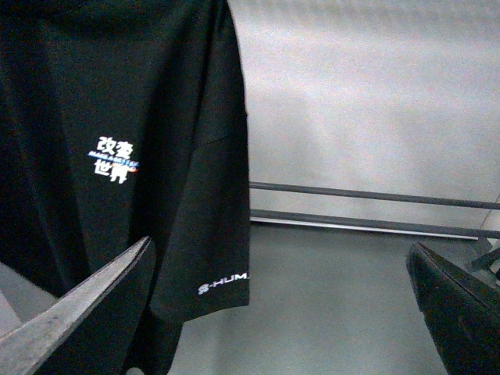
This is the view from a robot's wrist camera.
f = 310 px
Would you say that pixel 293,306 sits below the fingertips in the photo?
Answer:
yes
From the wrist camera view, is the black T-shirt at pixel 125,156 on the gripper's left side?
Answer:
yes
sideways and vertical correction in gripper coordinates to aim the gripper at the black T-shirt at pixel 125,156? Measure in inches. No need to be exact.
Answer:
5 inches left; 2 inches down
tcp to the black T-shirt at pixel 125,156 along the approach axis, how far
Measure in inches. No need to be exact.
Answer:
8 inches
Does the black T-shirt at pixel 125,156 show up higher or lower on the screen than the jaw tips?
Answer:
higher
